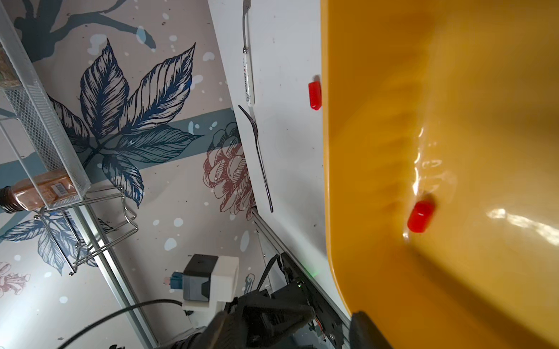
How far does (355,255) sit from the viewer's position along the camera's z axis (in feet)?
0.534

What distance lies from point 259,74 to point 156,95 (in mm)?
315

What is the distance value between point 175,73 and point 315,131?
433mm

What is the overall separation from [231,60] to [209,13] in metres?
0.165

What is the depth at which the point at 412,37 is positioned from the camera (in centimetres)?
11.8

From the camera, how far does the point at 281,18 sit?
262 millimetres

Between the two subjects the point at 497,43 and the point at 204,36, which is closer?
the point at 497,43

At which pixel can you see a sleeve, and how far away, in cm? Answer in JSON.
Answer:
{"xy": [422, 216], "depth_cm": 15.2}

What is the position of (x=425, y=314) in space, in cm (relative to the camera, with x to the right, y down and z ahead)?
(9.6, 8.6, 15.0)

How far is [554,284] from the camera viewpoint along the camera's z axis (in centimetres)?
10.4

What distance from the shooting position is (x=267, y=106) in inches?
14.24

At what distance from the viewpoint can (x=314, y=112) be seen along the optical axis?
0.830ft

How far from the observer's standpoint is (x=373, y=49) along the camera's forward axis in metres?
0.114

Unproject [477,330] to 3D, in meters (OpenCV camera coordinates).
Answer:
(0.118, 0.087, 0.135)

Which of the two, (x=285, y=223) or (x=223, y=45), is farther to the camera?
(x=223, y=45)

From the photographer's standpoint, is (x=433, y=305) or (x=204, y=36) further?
(x=204, y=36)

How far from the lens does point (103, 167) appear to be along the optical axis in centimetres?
55.1

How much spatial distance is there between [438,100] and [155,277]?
74.9 centimetres
